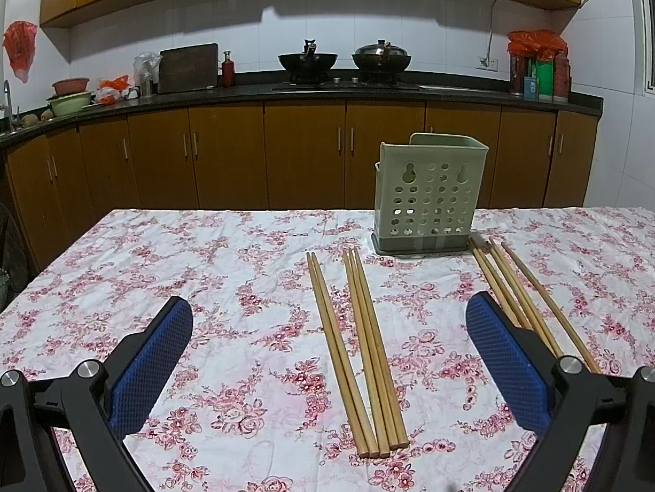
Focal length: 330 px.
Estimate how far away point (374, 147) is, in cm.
155.7
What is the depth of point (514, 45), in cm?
176.7
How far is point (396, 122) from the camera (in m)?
1.51
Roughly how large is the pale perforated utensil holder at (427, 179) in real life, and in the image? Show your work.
Real span ≈ 15.8 cm
Opposite edges: (428, 252), (433, 133)
Span in the image = √((433 - 428)² + (252 - 133)²) = 119 px
